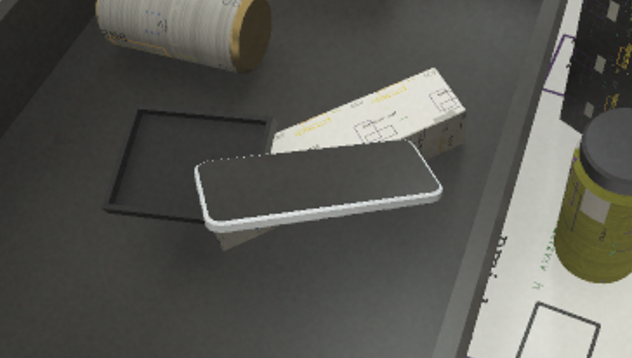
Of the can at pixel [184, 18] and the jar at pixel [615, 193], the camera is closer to the jar.
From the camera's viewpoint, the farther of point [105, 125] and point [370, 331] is point [105, 125].
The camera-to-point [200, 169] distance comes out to 20.3 in.
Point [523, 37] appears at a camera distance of 25.4 in.
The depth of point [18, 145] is 25.4 in.
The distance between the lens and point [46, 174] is 24.7 in.
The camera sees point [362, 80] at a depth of 25.2 in.
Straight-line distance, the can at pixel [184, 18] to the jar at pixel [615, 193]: 13.8 in.
